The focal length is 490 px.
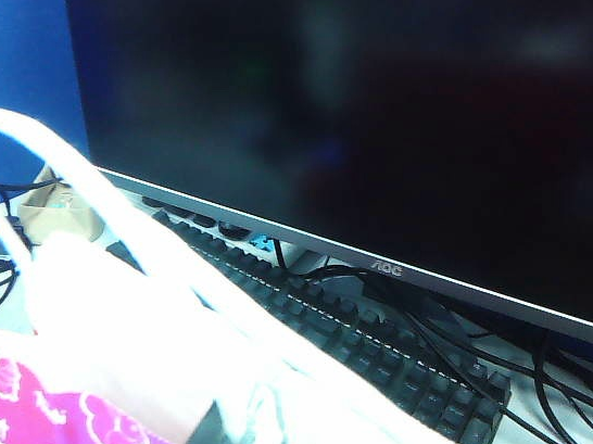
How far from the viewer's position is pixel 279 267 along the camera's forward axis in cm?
54.1

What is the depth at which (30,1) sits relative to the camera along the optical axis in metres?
0.626

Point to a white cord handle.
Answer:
(24, 129)

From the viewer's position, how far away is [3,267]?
56.7 cm

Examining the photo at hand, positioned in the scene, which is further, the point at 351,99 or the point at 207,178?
the point at 207,178

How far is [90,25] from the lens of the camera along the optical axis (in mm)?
411

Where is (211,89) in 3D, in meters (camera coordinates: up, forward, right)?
(0.106, 0.390, -0.068)

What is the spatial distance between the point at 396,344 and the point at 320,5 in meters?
0.296

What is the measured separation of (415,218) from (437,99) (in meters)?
0.092

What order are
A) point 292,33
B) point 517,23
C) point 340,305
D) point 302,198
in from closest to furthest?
point 517,23, point 292,33, point 302,198, point 340,305

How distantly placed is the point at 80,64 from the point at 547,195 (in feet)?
1.289

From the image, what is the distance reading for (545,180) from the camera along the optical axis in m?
0.318

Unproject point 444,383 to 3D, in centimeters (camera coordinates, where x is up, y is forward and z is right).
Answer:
(-13.6, 42.4, 12.5)

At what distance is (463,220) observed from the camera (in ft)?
1.165

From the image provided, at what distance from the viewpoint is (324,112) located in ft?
1.176

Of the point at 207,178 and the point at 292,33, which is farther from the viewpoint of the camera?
the point at 207,178

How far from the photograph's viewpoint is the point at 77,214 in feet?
2.039

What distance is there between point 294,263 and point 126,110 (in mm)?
265
